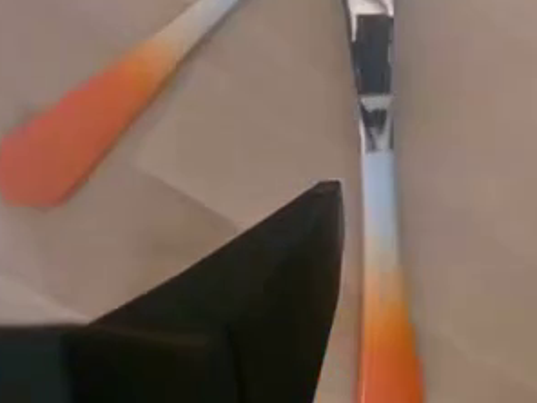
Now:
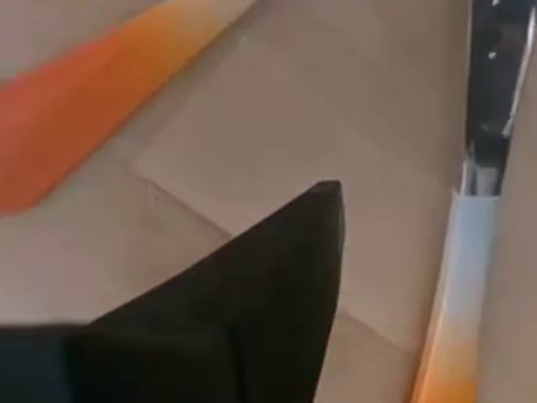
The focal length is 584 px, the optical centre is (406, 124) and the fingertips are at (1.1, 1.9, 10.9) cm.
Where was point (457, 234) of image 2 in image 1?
[367, 180]
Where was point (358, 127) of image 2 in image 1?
[287, 120]
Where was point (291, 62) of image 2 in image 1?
[233, 78]
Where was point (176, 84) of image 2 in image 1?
[156, 102]
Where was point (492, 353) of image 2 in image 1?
[416, 281]
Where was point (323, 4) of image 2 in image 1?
[248, 35]
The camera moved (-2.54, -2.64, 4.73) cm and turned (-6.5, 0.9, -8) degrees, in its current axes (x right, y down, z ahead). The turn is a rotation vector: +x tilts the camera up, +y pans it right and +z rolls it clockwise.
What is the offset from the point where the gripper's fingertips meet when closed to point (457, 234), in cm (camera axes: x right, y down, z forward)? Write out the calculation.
Same point in image 1: (367, 180)
Lens distortion: small
With the camera's turn undone = (367, 180) rotated by (6.5, -0.9, 8) degrees = (355, 107)
Shift in y = 107 − 234 = -127 px
Pixels from centre = 107 − 124 = -17 px
Depth = (focal length × move down − pixels from centre × move ahead) ÷ shift = (584 × (-2.64) − (-17) × 4.73) ÷ (-127) = (-1541.76 − (-80.41)) ÷ (-127) = -1461.35 ÷ (-127) = 11.5 cm
Right of the camera = (x − centre x) × depth ÷ focal length = (457 − 406) × 11.5 ÷ 584 = 1.0 cm
Down from the camera = (y − centre y) × depth ÷ focal length = (234 − 124) × 11.5 ÷ 584 = 2.2 cm
Offset = (right, down, depth) − fingertips = (1.0, 2.2, 11.5) − (1.1, 1.9, 10.9) = (-0.1, 0.3, 0.6) cm
Between the fingers? yes
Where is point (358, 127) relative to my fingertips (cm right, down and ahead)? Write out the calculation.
Same point in image 1: (287, 120)
Lens distortion: small
With the camera's turn undone = (287, 120) rotated by (6.5, -0.9, 8) degrees = (283, 36)
Shift in y = 36 − 127 = -91 px
Pixels from centre = 36 − 124 = -88 px
Depth = (focal length × move down − pixels from centre × move ahead) ÷ shift = (584 × (-2.64) − (-88) × 4.73) ÷ (-91) = (-1541.76 − (-416.24)) ÷ (-91) = -1125.52 ÷ (-91) = 12.4 cm
Right of the camera = (x − centre x) × depth ÷ focal length = (358 − 406) × 12.4 ÷ 584 = -1.0 cm
Down from the camera = (y − centre y) × depth ÷ focal length = (127 − 124) × 12.4 ÷ 584 = 0.1 cm
Offset = (right, down, depth) − fingertips = (-1.0, 0.1, 12.4) − (1.1, 1.9, 10.9) = (-2.1, -1.8, 1.5) cm
Between the fingers? no
